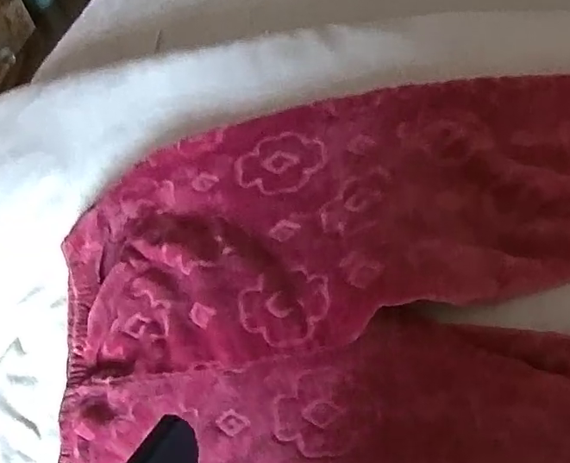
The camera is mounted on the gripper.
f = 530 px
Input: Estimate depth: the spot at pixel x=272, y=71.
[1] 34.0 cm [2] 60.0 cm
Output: 2
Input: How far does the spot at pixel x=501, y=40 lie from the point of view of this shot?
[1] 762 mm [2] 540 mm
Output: 2
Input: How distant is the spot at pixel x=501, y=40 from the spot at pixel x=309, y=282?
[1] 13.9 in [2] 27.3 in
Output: 1
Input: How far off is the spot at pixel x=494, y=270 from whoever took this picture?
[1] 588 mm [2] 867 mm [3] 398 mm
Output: 3
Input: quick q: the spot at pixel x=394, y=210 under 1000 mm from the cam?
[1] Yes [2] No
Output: 1
